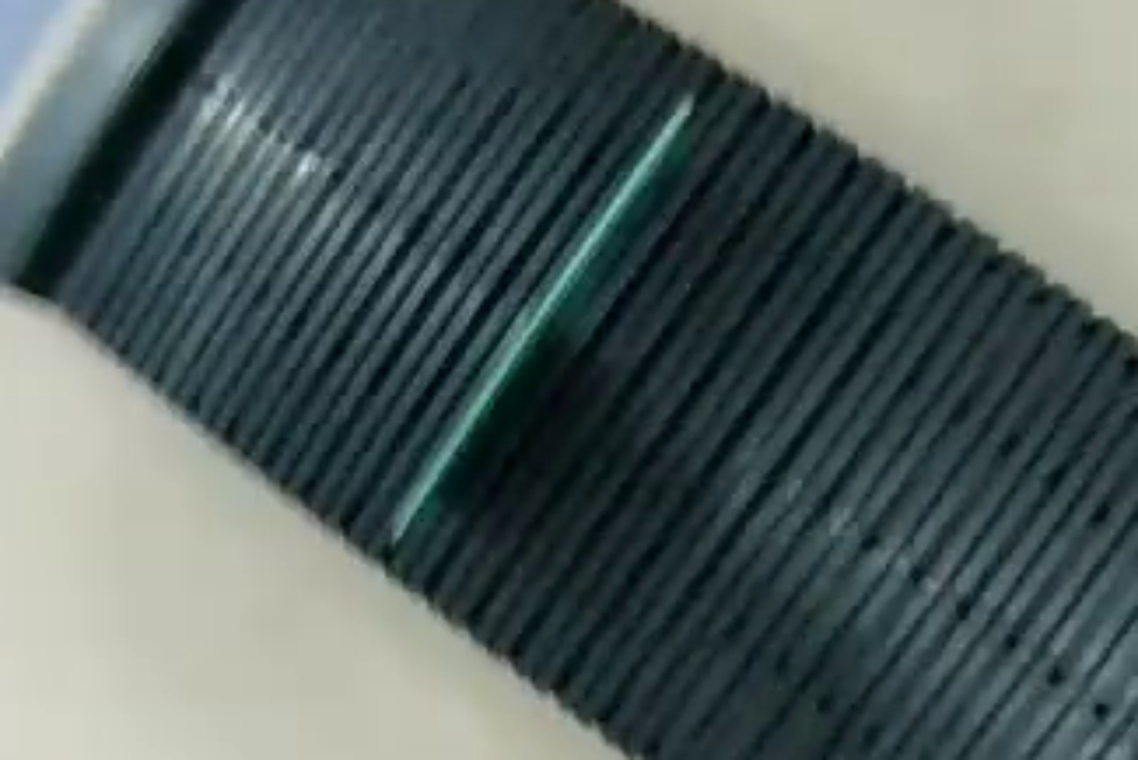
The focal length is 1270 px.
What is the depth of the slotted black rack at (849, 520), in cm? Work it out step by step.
True size ~ 17.6 cm
Edge pixels: (583, 716), (947, 211)
Size in the image = sqrt((947 - 583)**2 + (716 - 211)**2) = 623 px
Distance = focal length * true size / size in the image = 1270 * 17.6 / 623 = 35.9 cm
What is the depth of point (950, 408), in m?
0.338
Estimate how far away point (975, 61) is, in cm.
35.5
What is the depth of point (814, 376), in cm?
34.3
